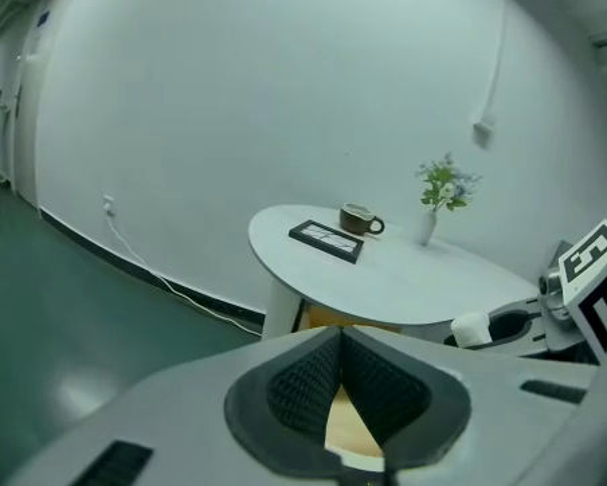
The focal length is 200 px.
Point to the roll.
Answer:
(472, 328)

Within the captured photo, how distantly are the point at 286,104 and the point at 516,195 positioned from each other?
1.171 m

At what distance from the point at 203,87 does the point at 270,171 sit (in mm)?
475

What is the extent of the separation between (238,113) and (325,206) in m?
0.524

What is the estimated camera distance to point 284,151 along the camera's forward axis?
0.759 meters

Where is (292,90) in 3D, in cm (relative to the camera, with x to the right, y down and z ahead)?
(-6.1, -58.2, 66.6)

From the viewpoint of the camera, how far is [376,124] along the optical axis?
67.3 centimetres

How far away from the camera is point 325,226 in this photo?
52.2 cm

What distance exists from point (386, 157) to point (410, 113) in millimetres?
210

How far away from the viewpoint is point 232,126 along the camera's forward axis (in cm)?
74.7

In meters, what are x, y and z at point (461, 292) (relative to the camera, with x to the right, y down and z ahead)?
(0.361, 0.121, 0.381)

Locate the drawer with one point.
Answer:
(345, 426)

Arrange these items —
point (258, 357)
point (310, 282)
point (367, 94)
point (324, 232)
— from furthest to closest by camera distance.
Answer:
point (367, 94)
point (324, 232)
point (310, 282)
point (258, 357)

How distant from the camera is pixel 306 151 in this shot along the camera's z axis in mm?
749

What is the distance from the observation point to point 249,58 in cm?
63.0

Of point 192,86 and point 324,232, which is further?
point 192,86

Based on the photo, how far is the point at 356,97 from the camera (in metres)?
0.645

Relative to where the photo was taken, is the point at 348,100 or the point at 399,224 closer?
the point at 348,100

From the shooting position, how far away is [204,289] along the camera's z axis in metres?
1.092
